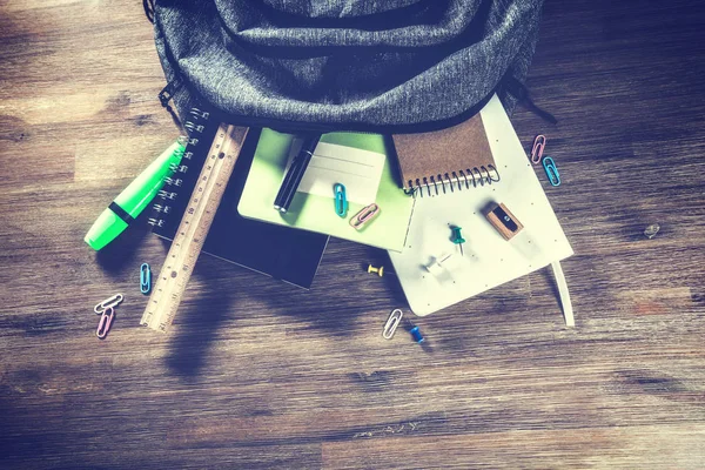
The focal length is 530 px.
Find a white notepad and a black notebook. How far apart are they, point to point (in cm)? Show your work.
White notepad: at (476, 230), depth ~ 47.9 cm
Black notebook: at (227, 220), depth ~ 49.1 cm
Gap across the image ~ 22.6 cm
Depth gap = 49.1 - 47.9 = 1.2 cm
Straight-line distance = sqrt(gap across the image**2 + depth gap**2) = sqrt(22.6**2 + 1.2**2) = 22.6 cm
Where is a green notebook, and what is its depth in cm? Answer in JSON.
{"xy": [320, 183], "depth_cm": 46.2}
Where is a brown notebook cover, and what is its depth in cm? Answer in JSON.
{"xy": [447, 158], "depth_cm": 45.8}
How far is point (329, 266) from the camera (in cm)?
52.3
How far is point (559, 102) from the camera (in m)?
0.52
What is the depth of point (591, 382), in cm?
51.6
